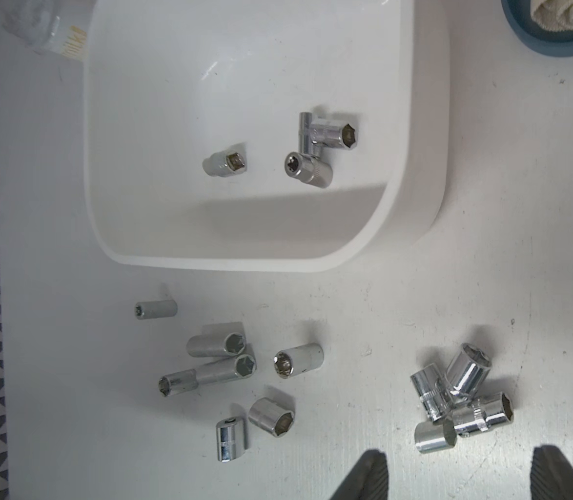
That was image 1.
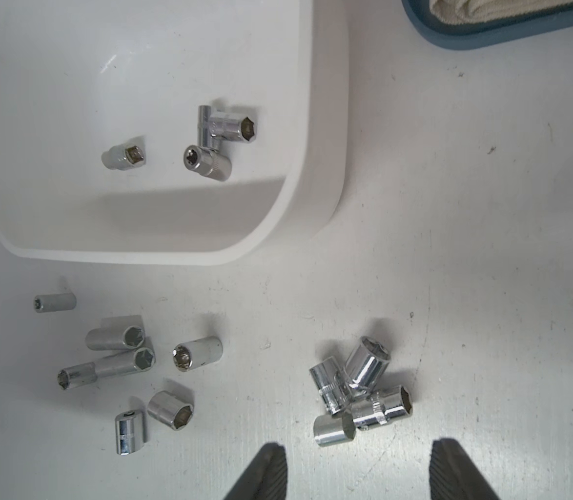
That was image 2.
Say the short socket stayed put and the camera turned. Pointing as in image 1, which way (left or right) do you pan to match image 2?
Right.
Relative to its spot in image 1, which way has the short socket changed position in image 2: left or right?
Left.
